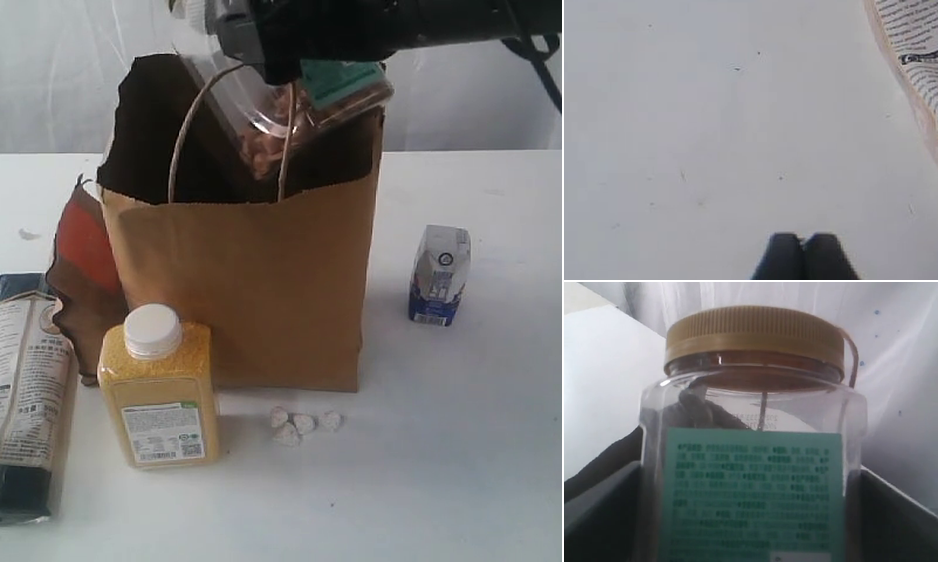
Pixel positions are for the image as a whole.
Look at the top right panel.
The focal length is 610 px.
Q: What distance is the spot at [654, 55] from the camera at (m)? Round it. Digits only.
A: 0.33
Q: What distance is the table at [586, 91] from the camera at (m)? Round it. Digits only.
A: 0.32
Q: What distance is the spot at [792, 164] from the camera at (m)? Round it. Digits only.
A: 0.28
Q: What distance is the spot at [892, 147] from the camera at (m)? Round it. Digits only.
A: 0.27
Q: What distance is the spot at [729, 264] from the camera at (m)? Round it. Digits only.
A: 0.25
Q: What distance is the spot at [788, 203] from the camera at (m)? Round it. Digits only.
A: 0.27
